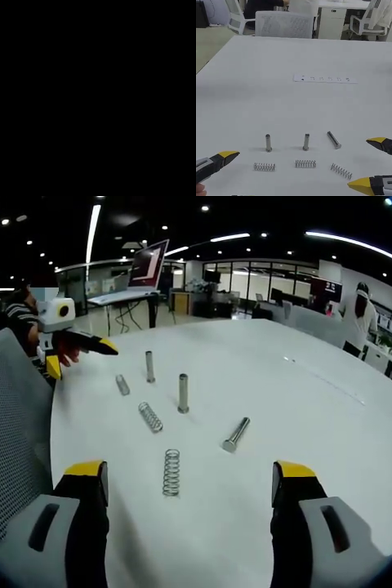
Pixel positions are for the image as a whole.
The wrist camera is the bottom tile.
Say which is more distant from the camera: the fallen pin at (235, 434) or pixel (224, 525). Of the fallen pin at (235, 434) and pixel (224, 525), the more distant from the viewpoint is the fallen pin at (235, 434).
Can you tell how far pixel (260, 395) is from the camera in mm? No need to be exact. The camera sees pixel (260, 395) at a depth of 308 millimetres.
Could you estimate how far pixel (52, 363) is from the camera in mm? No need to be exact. From where the picture was taken, pixel (52, 363) is about 195 millimetres away.
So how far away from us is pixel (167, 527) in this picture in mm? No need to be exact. Pixel (167, 527) appears at a camera distance of 119 millimetres.
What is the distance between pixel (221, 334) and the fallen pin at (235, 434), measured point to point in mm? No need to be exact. The real-world distance between pixel (221, 334) and the fallen pin at (235, 434) is approximately 514 millimetres.
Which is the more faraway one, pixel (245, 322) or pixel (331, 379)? Measured from the camera, the farther of pixel (245, 322) and pixel (331, 379) is pixel (245, 322).
